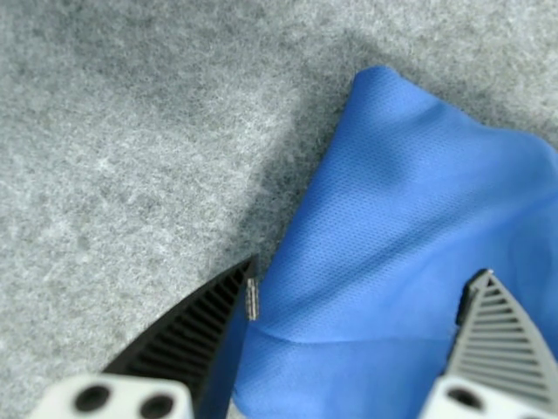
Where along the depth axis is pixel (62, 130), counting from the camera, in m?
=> 0.152 meters
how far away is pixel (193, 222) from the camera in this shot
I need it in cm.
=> 16.6 centimeters
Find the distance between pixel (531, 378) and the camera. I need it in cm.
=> 7.8 centimeters
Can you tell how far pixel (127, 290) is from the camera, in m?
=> 0.170 meters
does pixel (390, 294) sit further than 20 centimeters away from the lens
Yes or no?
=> no
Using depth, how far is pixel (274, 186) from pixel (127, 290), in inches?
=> 3.0 inches
